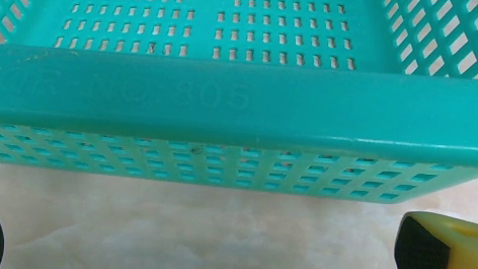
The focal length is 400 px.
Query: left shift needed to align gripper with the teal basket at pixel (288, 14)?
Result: No
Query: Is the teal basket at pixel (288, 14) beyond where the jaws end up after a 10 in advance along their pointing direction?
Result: No
